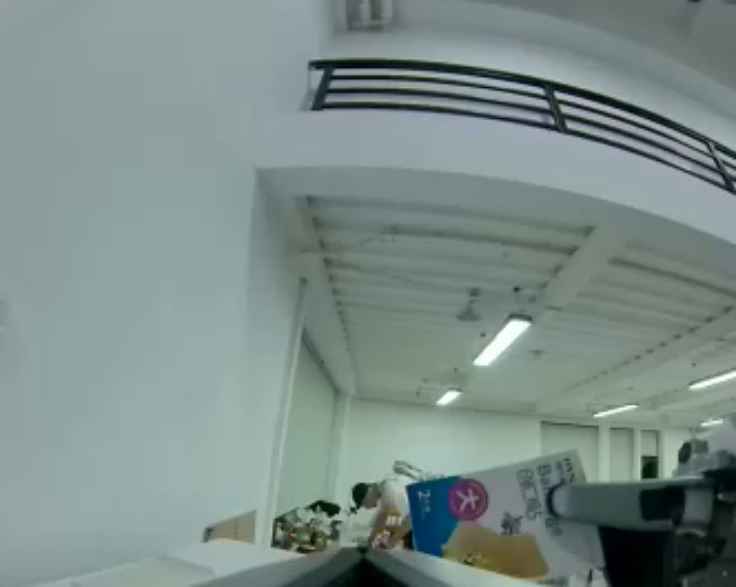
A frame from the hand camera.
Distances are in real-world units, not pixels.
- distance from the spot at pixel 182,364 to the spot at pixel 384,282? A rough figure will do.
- Roughly 7 feet.
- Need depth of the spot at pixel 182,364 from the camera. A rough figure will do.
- Somewhere near 4 feet.
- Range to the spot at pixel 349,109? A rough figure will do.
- Approximately 7 feet.
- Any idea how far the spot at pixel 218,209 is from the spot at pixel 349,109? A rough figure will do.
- 4 feet or so.
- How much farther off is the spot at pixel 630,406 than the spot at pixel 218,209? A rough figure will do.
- by 12 feet
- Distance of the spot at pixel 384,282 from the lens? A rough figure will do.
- Depth: 10 feet.
